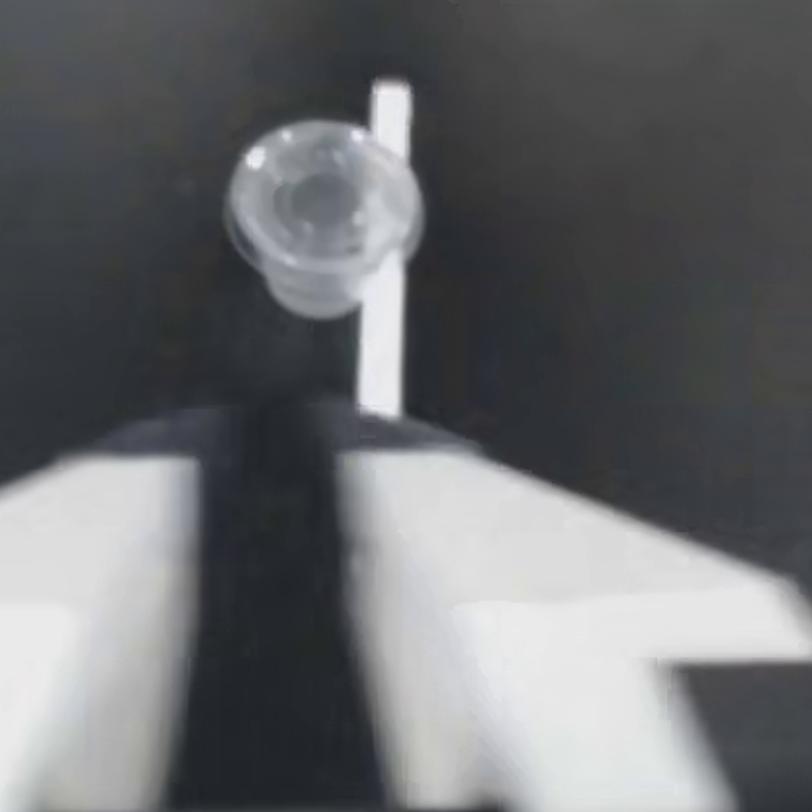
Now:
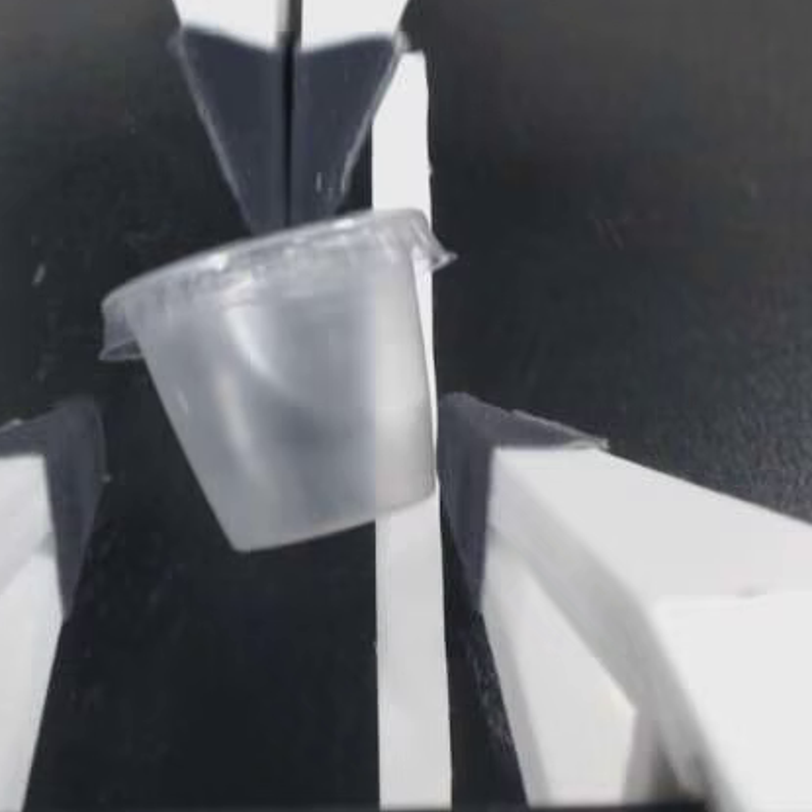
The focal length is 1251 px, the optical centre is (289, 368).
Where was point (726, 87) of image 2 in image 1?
[574, 113]
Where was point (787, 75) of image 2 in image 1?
[608, 110]
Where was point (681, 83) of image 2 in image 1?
[549, 110]
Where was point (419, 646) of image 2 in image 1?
[384, 372]
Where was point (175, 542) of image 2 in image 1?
[257, 316]
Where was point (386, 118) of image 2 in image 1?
[384, 117]
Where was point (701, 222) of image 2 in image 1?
[553, 180]
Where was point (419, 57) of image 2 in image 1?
[404, 79]
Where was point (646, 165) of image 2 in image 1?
[525, 150]
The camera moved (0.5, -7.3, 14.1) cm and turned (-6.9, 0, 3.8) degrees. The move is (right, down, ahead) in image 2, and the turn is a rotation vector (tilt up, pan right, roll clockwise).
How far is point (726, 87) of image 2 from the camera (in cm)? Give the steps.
Match in image 1: (574, 113)
Lens distortion: small
Corrected for the turn = (574, 113) rotated by (6.9, 0, -3.8) degrees = (560, -68)
Disparity in x = 560 - 726 = -166 px
Pixels from centre = 560 - 289 = 271 px
Depth = (focal length * move right - pixels from centre * move ahead) / disparity = (1251 * 0.5 - 271 * 14.1) / (-166) = (625.5 - 3821.1) / (-166) = -3195.6 / (-166) = 19.3 cm
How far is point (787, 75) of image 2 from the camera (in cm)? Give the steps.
Match in image 1: (608, 110)
Lens distortion: small
Corrected for the turn = (608, 110) rotated by (6.9, 0, -3.8) degrees = (595, -73)
Disparity in x = 595 - 787 = -192 px
Pixels from centre = 595 - 289 = 306 px
Depth = (focal length * move right - pixels from centre * move ahead) / disparity = (1251 * 0.5 - 306 * 14.1) / (-192) = (625.5 - 4314.6) / (-192) = -3689.1 / (-192) = 19.2 cm
